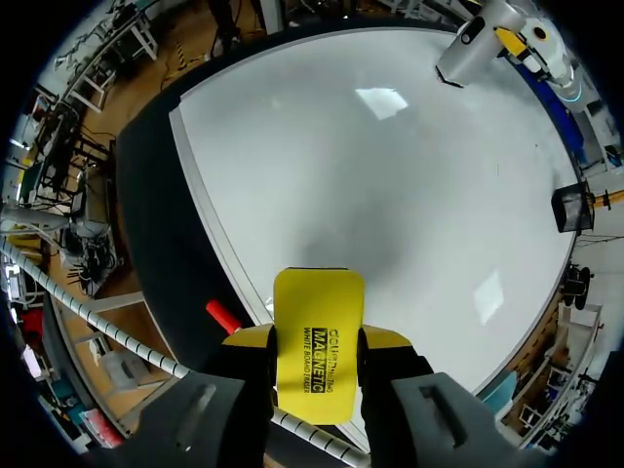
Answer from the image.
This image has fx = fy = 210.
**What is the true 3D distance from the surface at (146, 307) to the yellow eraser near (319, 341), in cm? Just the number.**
22.9

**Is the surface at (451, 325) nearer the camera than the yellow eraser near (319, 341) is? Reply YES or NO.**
NO

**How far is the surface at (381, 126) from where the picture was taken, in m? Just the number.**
0.188

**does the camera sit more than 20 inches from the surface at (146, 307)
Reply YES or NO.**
NO

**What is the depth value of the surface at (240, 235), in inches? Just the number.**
7.1

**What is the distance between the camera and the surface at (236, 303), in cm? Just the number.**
17.7

